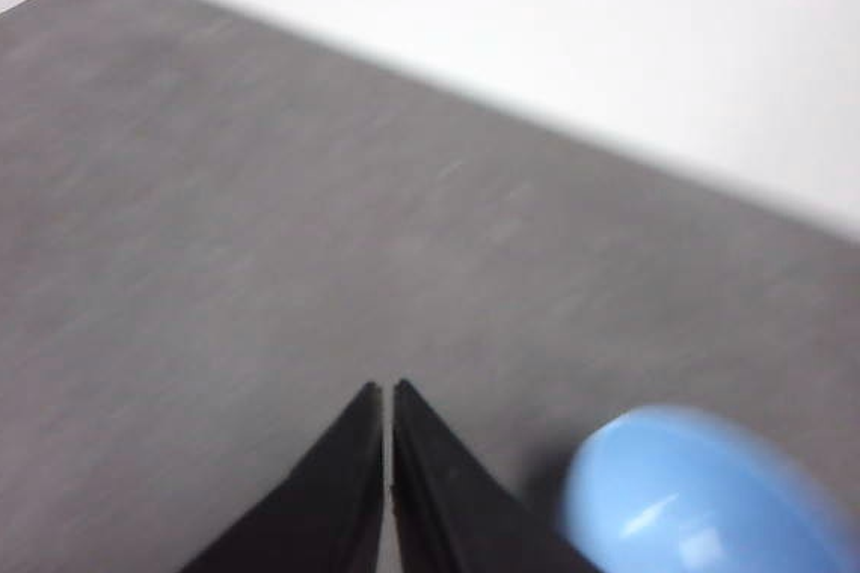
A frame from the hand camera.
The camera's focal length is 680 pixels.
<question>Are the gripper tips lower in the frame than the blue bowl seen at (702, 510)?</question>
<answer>No.</answer>
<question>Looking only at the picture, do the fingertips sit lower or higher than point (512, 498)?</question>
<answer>The fingertips are higher in the picture.</answer>
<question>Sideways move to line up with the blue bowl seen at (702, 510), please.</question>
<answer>145 mm to the right or so.</answer>
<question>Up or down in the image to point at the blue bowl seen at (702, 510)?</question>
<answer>It's down.</answer>
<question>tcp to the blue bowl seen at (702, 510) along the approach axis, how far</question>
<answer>Close to 150 mm.</answer>
